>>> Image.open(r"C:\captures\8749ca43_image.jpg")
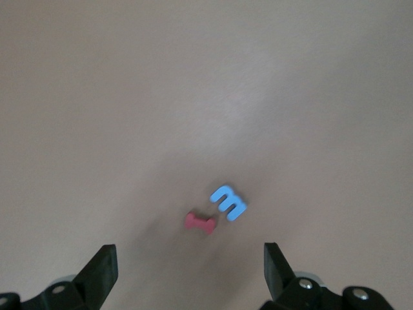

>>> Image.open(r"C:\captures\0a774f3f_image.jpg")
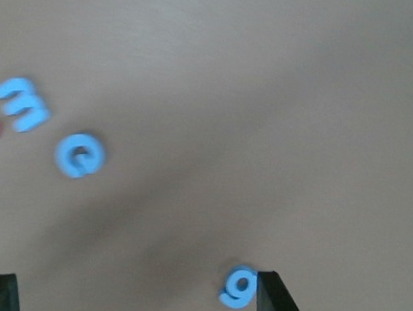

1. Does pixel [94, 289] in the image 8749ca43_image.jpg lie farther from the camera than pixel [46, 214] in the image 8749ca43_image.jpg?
No.
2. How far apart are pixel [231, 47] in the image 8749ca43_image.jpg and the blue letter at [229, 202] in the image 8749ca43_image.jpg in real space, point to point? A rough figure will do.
About 168 mm.
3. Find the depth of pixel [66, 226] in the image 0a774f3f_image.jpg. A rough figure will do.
Its depth is about 316 mm.
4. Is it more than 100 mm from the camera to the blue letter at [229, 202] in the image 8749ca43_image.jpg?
Yes.
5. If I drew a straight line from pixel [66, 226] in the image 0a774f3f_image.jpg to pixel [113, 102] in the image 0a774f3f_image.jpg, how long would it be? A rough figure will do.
About 106 mm apart.
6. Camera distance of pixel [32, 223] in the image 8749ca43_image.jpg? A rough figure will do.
It's roughly 277 mm from the lens.
